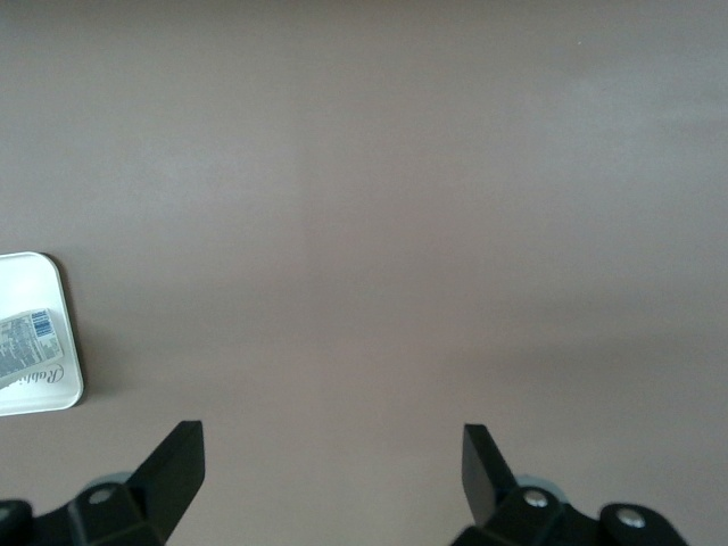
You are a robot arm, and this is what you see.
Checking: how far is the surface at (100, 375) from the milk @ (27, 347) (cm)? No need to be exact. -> 9 centimetres
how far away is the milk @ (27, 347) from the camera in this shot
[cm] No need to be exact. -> 56 centimetres
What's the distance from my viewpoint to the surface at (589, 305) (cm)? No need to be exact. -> 57 centimetres
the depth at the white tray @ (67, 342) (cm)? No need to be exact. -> 60 centimetres
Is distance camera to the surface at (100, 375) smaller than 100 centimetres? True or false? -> True
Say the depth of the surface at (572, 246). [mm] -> 565 millimetres
